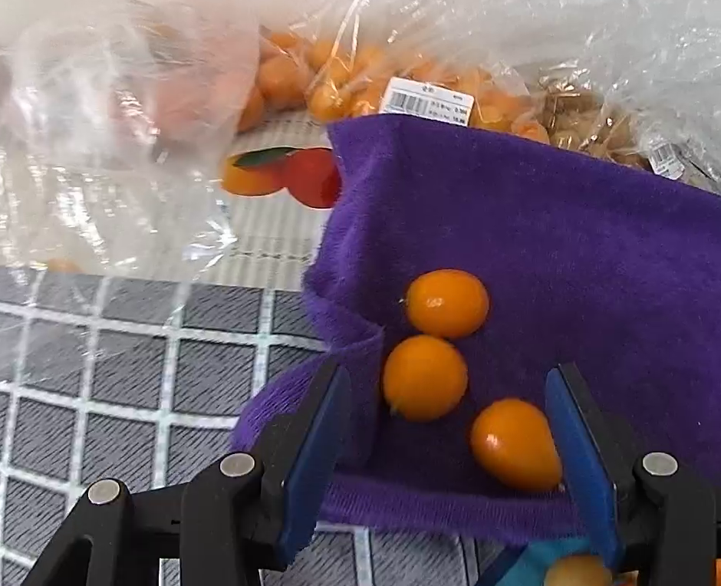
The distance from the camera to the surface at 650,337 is 21.9 cm.
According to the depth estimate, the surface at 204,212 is 19.6 cm from the camera.
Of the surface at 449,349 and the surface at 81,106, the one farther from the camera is the surface at 81,106.
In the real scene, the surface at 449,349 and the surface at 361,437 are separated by 4.9 cm, point to point.
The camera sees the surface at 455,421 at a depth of 19.2 cm.
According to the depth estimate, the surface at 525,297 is 23.1 cm from the camera.
